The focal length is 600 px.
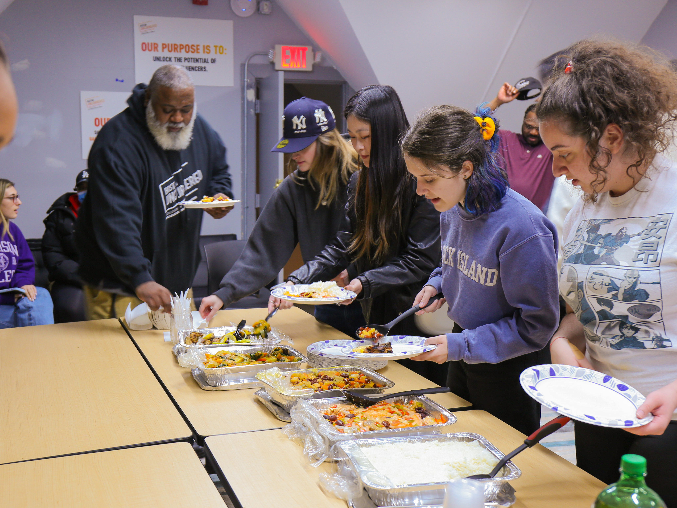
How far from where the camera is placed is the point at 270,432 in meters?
1.47

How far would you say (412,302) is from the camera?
2.27 metres

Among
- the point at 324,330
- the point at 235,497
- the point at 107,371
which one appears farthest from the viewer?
the point at 324,330

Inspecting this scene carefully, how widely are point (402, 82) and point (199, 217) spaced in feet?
6.81

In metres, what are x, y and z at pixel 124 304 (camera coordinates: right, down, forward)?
(-1.01, 0.24, 2.84)

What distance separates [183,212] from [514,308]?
189cm

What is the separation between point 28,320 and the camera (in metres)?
3.64

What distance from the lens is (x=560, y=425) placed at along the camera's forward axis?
1183 millimetres

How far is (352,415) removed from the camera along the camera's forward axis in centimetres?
144

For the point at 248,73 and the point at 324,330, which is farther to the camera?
the point at 248,73

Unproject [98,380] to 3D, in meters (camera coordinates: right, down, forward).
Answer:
(-0.74, 0.39, 1.85)

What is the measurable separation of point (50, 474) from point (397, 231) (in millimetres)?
1407

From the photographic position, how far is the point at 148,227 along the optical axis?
112 inches

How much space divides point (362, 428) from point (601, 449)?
0.55 meters

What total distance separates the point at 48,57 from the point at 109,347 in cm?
391

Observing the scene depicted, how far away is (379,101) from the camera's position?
221 centimetres

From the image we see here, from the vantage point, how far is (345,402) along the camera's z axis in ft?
5.08

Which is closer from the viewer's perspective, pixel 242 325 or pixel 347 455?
pixel 347 455

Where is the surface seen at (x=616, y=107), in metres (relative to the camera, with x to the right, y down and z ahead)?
(0.56, -0.30, 1.22)

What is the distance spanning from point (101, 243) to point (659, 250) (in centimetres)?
215

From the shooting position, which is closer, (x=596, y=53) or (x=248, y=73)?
(x=596, y=53)

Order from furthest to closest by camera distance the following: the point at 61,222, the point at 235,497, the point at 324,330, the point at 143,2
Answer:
the point at 143,2 → the point at 61,222 → the point at 324,330 → the point at 235,497

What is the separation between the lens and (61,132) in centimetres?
524
